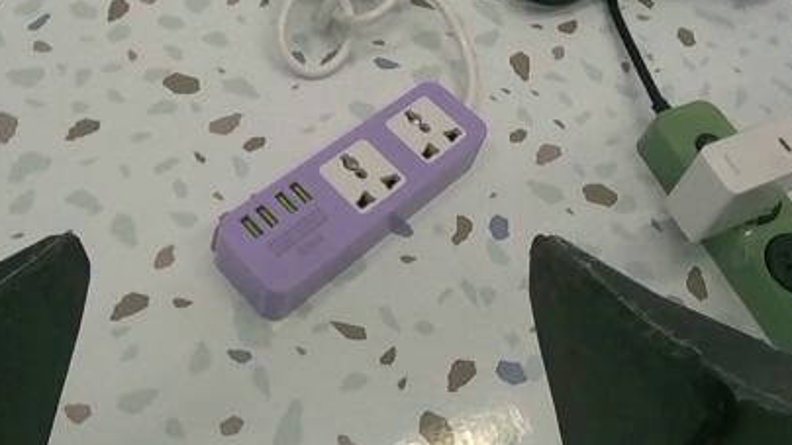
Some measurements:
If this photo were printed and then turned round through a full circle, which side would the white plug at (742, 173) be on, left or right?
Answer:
right
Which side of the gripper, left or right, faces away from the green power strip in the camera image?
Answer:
left
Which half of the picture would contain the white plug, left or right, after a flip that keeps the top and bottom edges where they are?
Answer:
left
